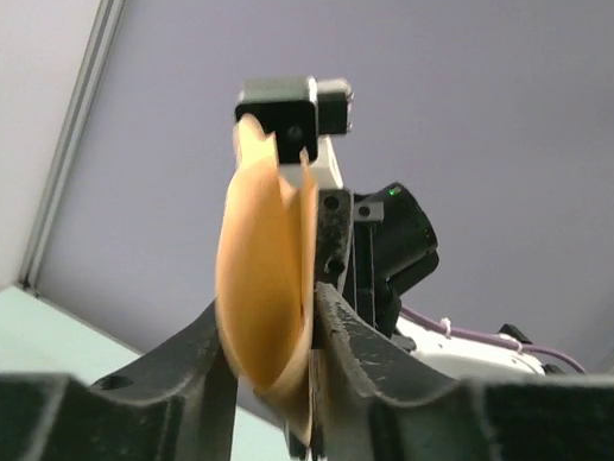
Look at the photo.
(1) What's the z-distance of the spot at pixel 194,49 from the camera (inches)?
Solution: Somewhere near 30.5 in.
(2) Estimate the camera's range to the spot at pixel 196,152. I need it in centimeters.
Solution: Approximately 82.1 cm.
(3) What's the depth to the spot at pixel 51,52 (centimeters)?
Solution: The camera is 69.7 cm from the spot at pixel 51,52.
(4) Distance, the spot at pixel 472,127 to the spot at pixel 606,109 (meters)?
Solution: Roughly 0.194 m in a straight line.
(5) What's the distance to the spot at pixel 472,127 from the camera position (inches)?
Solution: Approximately 29.7 in.
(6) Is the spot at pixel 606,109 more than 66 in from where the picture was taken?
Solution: No.
